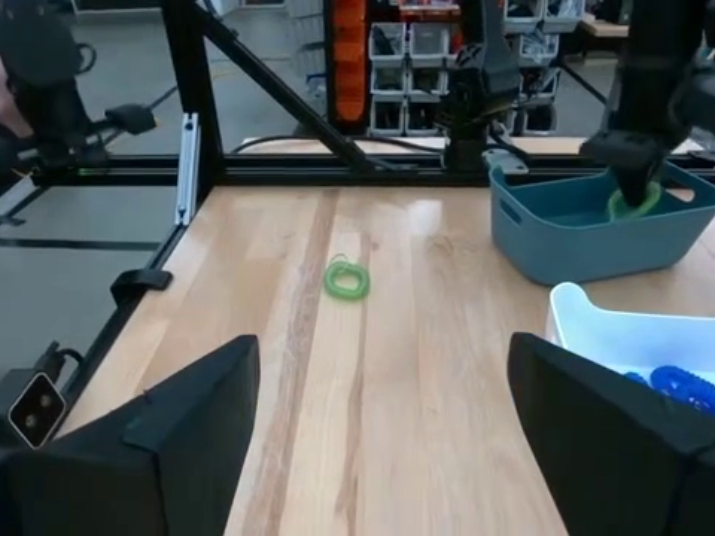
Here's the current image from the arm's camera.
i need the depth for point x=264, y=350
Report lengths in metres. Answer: Looks like 0.43 m.
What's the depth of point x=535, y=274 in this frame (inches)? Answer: It's roughly 19 in from the lens.
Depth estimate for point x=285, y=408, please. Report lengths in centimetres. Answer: 38 cm, roughly.
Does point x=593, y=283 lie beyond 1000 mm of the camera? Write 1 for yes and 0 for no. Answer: 0
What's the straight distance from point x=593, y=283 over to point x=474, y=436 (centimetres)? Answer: It comes to 24 cm.
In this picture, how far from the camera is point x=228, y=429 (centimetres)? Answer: About 8 cm.
